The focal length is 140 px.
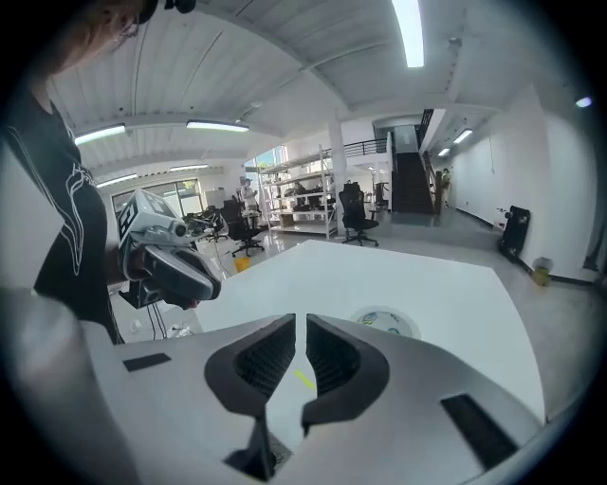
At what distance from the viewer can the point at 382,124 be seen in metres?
4.80

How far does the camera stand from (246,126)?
2.42m

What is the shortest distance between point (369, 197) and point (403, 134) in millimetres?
3522

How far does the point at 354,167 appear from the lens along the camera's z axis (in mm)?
6144

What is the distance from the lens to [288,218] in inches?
178.65

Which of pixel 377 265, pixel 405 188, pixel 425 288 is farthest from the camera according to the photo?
pixel 405 188

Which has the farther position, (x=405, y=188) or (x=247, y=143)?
(x=405, y=188)

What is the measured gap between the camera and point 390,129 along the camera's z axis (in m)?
4.86

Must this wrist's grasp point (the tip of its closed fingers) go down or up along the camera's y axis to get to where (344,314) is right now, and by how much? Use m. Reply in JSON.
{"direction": "down", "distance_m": 0.116}

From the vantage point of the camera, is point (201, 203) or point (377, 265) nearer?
point (377, 265)

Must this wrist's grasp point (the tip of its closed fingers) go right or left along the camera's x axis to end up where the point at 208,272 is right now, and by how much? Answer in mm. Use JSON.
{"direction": "left", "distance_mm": 129}

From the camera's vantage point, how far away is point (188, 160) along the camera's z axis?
11.596ft

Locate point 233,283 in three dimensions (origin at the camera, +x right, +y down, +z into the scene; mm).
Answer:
(-247, 145, 489)

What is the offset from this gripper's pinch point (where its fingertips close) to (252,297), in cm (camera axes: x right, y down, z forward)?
(-14.0, 11.1, 30.3)

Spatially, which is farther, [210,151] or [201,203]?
[201,203]

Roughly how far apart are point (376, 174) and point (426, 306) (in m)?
7.15

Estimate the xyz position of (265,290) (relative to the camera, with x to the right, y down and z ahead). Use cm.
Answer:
(-11.5, 14.9, 44.1)

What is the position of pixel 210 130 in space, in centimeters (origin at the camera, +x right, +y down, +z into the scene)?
(-226.0, -284.6, 263.9)

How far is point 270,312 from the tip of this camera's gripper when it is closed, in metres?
0.28

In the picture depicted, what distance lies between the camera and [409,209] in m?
4.78

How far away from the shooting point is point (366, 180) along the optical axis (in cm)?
601.9

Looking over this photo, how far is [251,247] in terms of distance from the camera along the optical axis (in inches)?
133.51

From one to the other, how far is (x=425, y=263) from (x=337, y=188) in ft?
10.86

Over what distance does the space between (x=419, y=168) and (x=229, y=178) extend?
325.92 inches

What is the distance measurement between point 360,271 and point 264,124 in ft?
13.97

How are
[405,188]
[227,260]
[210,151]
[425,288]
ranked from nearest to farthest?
[425,288] < [227,260] < [210,151] < [405,188]

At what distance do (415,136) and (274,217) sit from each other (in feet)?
24.00
